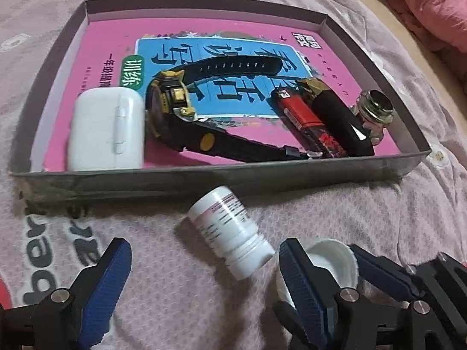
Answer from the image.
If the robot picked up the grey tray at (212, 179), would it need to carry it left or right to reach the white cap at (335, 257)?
right
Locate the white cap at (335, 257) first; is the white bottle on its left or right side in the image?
left
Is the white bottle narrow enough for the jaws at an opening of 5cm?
yep
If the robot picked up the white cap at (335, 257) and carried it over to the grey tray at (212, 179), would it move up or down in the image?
up
